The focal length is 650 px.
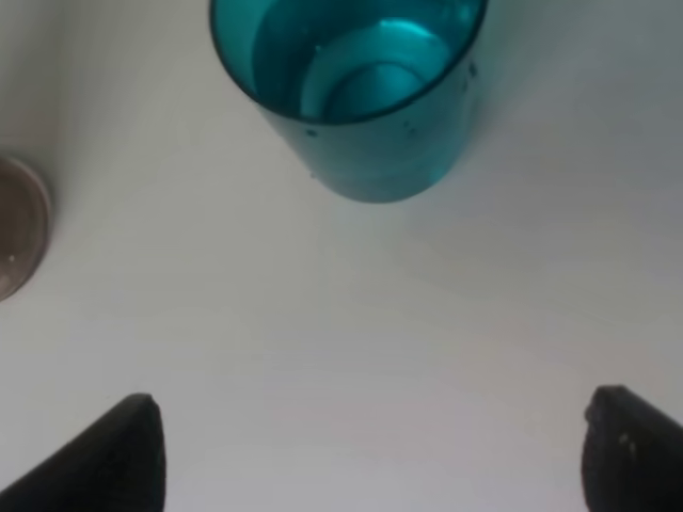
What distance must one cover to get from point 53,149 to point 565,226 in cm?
21.4

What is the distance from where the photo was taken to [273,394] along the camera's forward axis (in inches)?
9.52

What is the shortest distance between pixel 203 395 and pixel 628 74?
0.645 ft

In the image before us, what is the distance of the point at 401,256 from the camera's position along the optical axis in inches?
9.45

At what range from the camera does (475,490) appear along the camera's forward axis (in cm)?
22.7

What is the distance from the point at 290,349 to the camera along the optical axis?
0.243 metres

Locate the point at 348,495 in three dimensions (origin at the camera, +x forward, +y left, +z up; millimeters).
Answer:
(234, -3, -87)

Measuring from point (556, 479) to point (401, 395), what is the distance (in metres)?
0.059

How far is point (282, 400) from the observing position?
241 mm

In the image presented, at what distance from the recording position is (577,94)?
0.787 ft

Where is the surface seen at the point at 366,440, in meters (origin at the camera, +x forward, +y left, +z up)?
(0.237, -0.010, -0.068)

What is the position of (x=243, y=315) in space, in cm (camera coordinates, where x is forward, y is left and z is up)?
(24.8, 3.7, -2.4)

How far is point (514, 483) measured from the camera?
0.739 feet

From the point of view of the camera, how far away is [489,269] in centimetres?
23.5

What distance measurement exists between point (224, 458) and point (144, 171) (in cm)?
12.1

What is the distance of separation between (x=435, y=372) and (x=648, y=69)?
0.443ft

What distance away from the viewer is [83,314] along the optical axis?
26.3 cm
